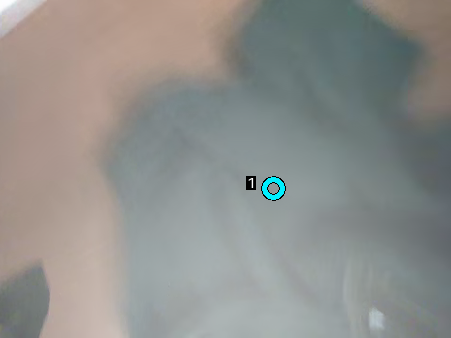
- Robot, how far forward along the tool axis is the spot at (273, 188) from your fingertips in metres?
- 0.130 m
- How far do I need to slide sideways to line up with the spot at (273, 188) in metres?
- 0.057 m right
